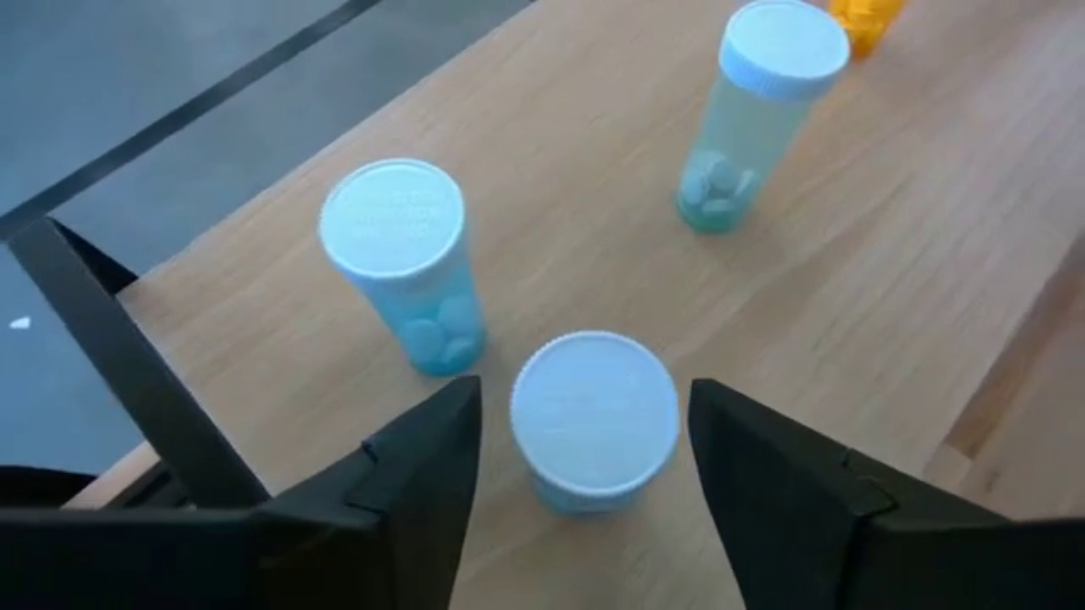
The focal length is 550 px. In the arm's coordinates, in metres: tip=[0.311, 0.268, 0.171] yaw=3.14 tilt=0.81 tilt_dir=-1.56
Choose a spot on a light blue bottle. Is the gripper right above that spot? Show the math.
Light blue bottle: at (594, 421)
Going straight down, the gripper lands at: (597, 405)
Gap right in the picture ≈ -0.002 m
Gap up in the picture ≈ -0.010 m
Picture right, in the arm's axes = (cos(yaw), sin(yaw)) = (cos(3.14), sin(3.14)) = (-1.000, 0.002)
Picture up, in the arm's axes = (-sin(yaw), cos(yaw)) = (-0.002, -1.000)
Move = gap right × picture right + gap up × picture up = -0.002 × (-1.000, 0.002) + (-0.010) × (-0.002, -1.000) = (0.002, 0.010) m
Target = tip + move = (0.311, 0.268) + (0.002, 0.010) = (0.313, 0.278) m
Length of the move = √(0.002² + 0.010²) = 0.010 m
Lined up (within 0.02 m)? 0.010 < 0.02, so yes
